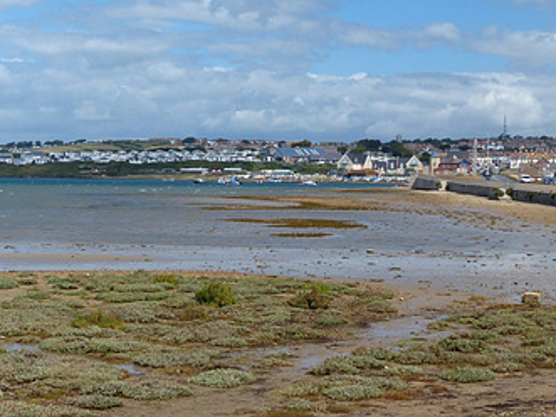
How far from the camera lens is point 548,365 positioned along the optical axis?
1429 centimetres

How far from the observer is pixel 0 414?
452 inches

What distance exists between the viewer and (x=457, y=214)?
71691 mm

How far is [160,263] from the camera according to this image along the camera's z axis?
1334 inches

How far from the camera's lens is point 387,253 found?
123 feet

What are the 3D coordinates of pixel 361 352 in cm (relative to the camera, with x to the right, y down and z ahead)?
(165, 279, 1571)

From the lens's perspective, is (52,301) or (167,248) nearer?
(52,301)

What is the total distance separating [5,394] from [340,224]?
4694 centimetres

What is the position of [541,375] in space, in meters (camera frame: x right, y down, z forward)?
(4.52, 2.88, 13.53)

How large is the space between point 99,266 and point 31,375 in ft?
61.8

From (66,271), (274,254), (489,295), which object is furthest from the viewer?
(274,254)

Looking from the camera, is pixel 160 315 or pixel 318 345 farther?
pixel 160 315

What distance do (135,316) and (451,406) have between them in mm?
10109

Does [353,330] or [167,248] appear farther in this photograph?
[167,248]

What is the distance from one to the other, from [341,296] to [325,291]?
1.67 feet

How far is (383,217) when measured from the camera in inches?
2635

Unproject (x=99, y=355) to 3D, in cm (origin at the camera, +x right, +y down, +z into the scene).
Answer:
(-335, 279, 1596)

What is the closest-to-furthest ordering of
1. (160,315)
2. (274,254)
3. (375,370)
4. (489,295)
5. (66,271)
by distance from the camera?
1. (375,370)
2. (160,315)
3. (489,295)
4. (66,271)
5. (274,254)

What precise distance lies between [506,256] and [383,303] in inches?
620

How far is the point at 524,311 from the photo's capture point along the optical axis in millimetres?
20117

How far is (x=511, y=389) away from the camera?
12.6 m

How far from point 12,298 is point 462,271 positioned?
52.2ft

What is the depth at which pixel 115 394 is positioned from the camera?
12736 mm
